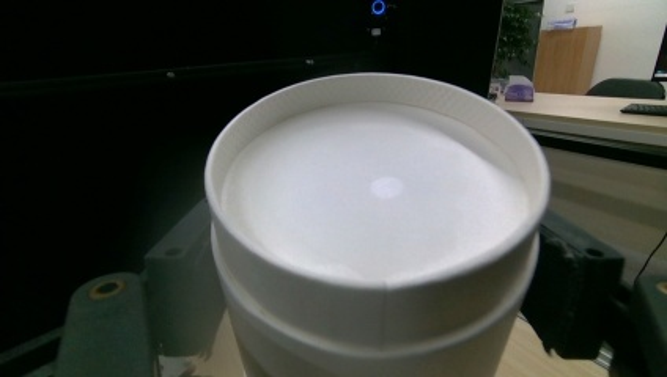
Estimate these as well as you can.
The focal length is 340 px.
Which has the larger depth value, the point at <598, 183> or the point at <619, 145>? -> point at <598, 183>
Measure the straight-line distance from the point at <659, 226> to the point at <628, 87>. Report lengths in metres. Leave out the unit. -> 1.50
For this image, determine the depth of the point at <570, 206>. Report lengths in metres. Leave out the unit. -> 1.47
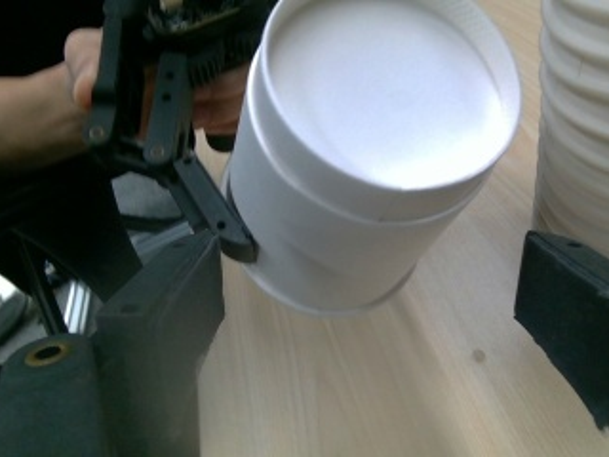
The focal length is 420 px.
Which has the larger depth value, the point at <99, 261> or the point at <366, 387>? -> point at <99, 261>
Measure the straight-line distance from the point at <233, 56> to the point at <99, 261>. Report lengths in metres. Leave out the unit. -> 0.33
For this image, determine the depth of the point at <233, 56>. Report lengths in metres. Leave out the unit. -> 0.18
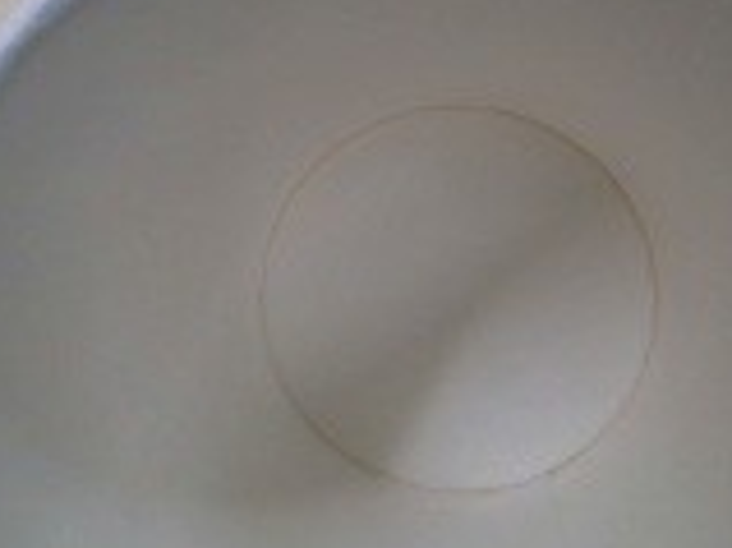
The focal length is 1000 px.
Which has the larger depth value, the point at <444, 2> or the point at <527, 421>? -> point at <527, 421>
Measure the straight-line distance from the point at <467, 458> to the point at <715, 122>. Report lengths in metres. Leave out the unit. -> 0.05
For this image, determine the depth of the point at <715, 122>. Report lengths in metres. Leave out the unit. -> 0.09
